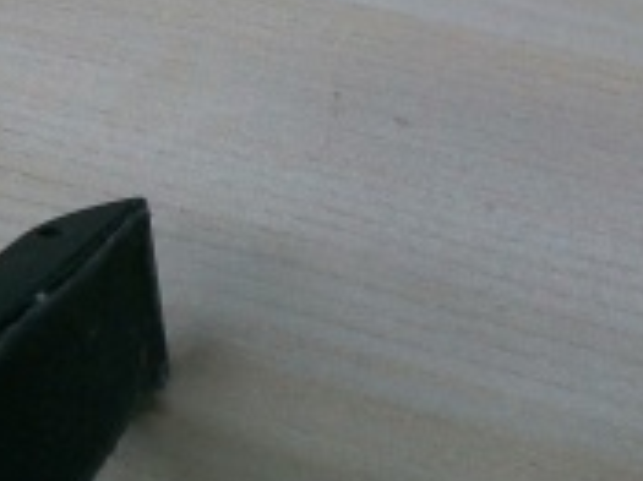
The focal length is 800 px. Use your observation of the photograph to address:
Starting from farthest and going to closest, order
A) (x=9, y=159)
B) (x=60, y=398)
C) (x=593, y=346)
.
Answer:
(x=9, y=159)
(x=593, y=346)
(x=60, y=398)

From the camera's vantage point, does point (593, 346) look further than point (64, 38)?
No

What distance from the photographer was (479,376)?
10.0cm

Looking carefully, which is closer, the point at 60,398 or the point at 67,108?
the point at 60,398

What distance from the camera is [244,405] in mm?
104

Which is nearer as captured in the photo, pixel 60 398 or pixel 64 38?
pixel 60 398

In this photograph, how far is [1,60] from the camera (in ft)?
0.43

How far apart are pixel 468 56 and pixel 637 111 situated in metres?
0.03

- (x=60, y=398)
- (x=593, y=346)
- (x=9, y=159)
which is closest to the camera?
(x=60, y=398)

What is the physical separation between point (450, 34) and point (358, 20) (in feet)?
0.05

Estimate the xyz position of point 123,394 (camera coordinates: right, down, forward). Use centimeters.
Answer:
(-1.9, 1.5, 8.4)

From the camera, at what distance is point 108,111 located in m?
0.12

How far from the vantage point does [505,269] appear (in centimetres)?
10.4

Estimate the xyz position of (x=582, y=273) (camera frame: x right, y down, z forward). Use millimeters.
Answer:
(35, 4, 102)

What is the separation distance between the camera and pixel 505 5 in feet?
0.40

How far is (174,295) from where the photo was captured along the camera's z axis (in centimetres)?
11.1

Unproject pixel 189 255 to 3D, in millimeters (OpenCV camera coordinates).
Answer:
(-17, 2, 113)

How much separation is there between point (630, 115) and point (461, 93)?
2.5cm

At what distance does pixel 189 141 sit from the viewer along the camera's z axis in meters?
0.12

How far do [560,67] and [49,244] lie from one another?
7.5cm

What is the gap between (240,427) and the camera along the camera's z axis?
0.337ft
